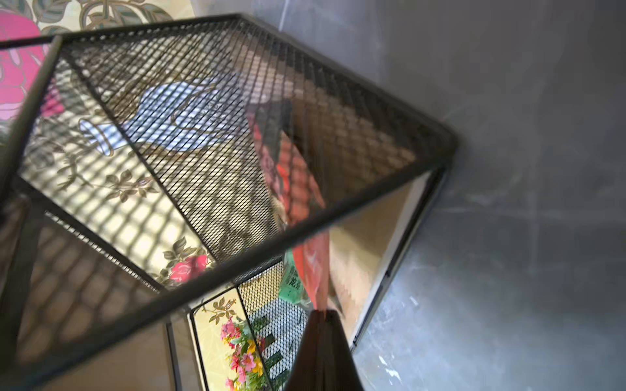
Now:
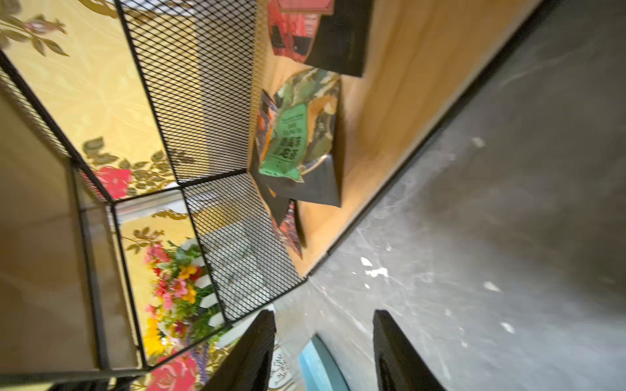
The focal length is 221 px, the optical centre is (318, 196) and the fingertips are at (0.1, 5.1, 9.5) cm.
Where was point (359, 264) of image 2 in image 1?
[379, 360]
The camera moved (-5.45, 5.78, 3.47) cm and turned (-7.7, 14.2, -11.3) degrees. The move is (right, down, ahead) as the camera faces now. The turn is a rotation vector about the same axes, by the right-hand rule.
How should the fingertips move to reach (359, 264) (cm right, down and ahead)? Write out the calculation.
In image 1: (379, 360)
Lens distortion: small
Corrected for the turn = (379, 360) rotated by (7.7, -14.2, 11.3) degrees = (293, 318)
Shift in x = 293 - 359 = -66 px
Pixels from centre = 293 - 318 = -25 px
Depth = (focal length · move right - pixels from centre · move ahead) / shift = (221 · (-5.45) - (-25) · 3.47) / (-66) = (-1204.45 - (-86.75)) / (-66) = -1117.7 / (-66) = 16.9 cm
Right of the camera ≈ 3.1 cm
Down from the camera ≈ 4.9 cm
Offset = (right, down, depth) - fingertips = (3.1, 4.9, 16.9) - (0.1, 5.1, 9.5) = (3.0, -0.2, 7.4) cm
Between the fingers? no
